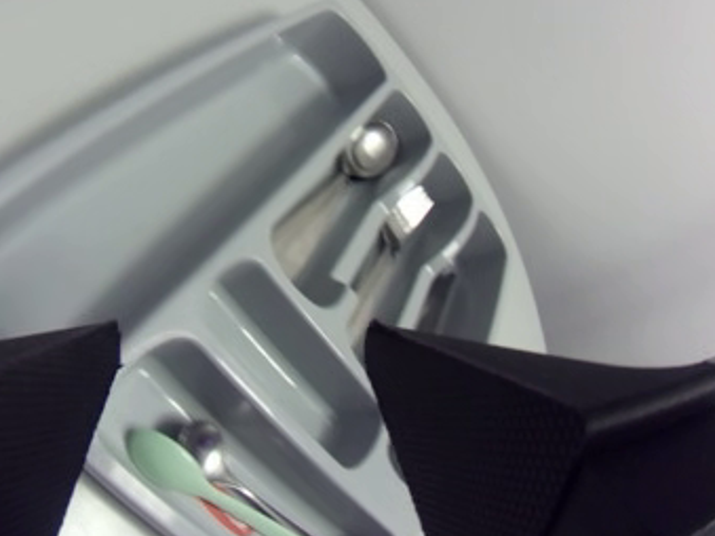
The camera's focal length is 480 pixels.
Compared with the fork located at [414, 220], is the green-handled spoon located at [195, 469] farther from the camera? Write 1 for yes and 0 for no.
0
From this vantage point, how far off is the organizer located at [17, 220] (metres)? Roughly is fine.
0.17 m.
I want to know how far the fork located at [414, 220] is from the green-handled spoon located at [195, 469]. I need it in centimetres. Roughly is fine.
My estimate is 28 cm.
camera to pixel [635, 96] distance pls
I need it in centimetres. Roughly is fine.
About 53 cm from the camera.
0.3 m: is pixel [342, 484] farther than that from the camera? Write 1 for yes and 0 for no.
0
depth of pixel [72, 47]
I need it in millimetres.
The depth is 219 mm.
